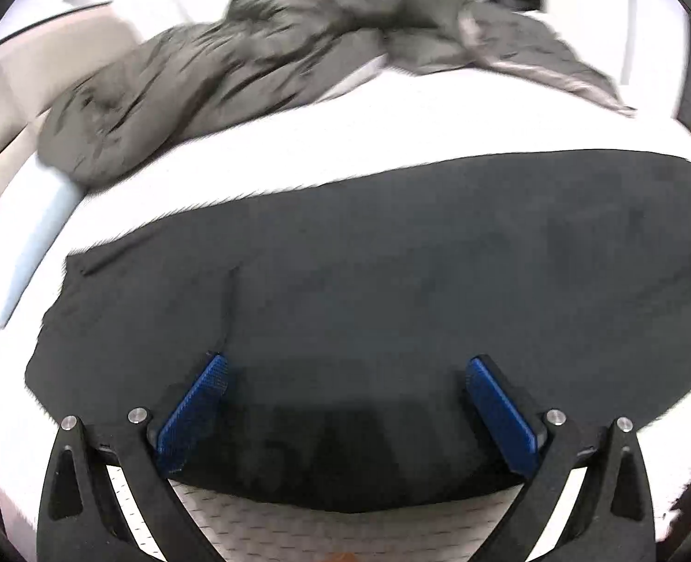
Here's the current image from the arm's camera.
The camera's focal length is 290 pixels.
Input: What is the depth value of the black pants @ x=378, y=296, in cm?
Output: Roughly 17 centimetres
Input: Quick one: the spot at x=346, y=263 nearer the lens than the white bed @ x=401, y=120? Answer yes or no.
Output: Yes
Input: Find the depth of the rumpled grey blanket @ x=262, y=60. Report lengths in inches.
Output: Roughly 15 inches
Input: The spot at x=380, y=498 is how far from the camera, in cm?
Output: Roughly 10 centimetres
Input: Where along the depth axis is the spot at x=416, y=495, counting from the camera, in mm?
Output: Roughly 103 millimetres
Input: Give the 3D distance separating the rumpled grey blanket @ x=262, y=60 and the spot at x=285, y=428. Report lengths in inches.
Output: Roughly 21 inches
